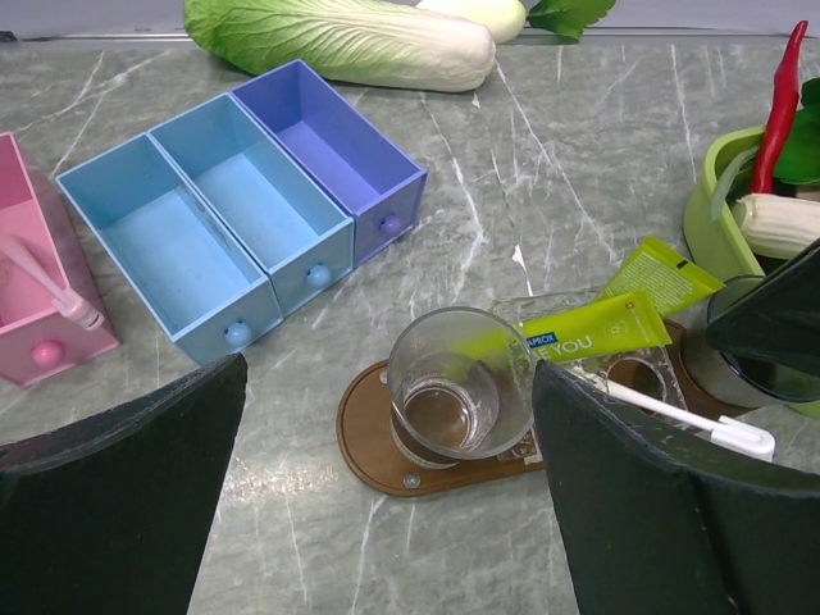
how far is the toothbrush near (67,301) off the gripper centerline, left or right? Left: 20.7cm
how far ahead of the gripper tips is the toothbrush near (67,301) along its axis 11.6cm
